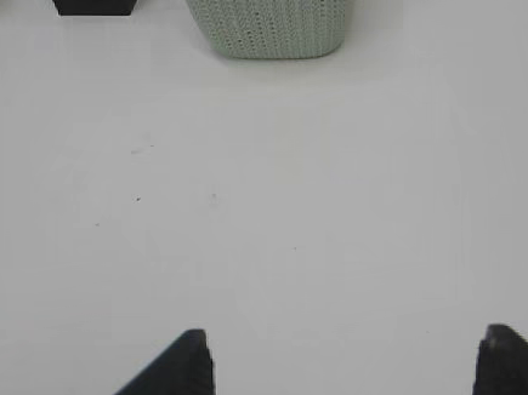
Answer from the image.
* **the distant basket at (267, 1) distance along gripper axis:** 40.3cm
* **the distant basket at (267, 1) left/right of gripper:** left
